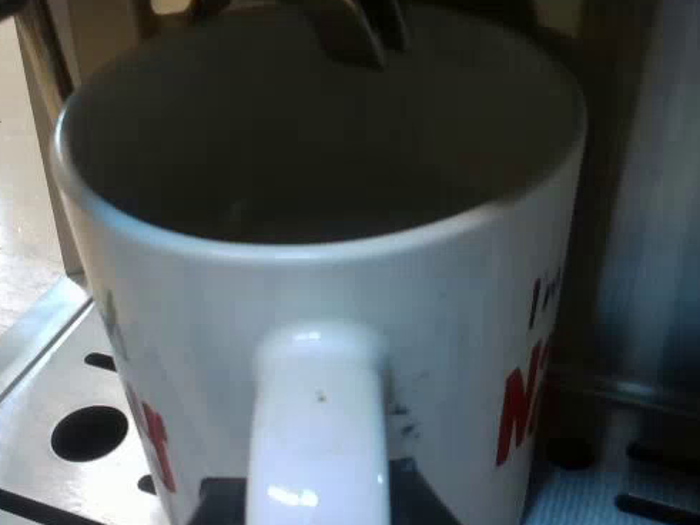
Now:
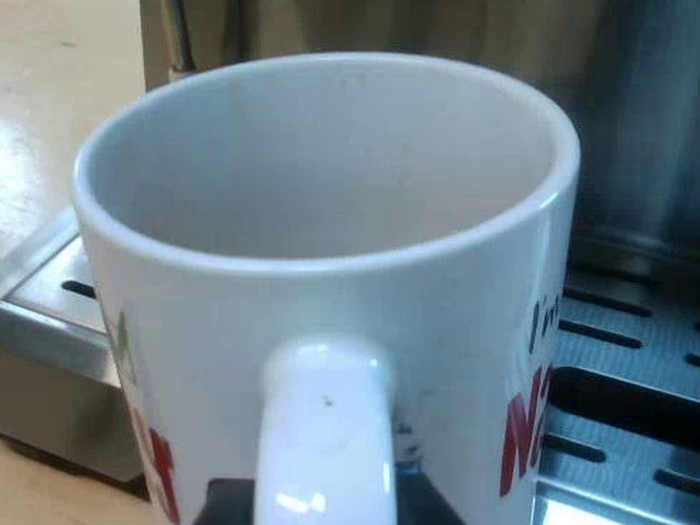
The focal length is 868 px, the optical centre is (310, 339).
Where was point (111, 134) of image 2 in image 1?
moved
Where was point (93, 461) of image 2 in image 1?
out of view
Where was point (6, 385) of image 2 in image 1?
out of view
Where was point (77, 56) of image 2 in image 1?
[0, 134]
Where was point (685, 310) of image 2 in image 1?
out of view
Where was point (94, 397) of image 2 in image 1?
out of view
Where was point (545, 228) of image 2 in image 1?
moved
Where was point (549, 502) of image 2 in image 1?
out of view
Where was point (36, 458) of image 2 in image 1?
out of view
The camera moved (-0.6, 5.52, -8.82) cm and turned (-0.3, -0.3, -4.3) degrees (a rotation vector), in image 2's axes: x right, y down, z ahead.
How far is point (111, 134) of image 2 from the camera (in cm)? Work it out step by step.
Match in image 1: it moved, so can't triangulate
Depth by eye ≈ 15.3 cm
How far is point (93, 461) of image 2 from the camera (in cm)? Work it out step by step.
Match in image 1: out of view, so can't triangulate
Depth by eye ≈ 28.3 cm
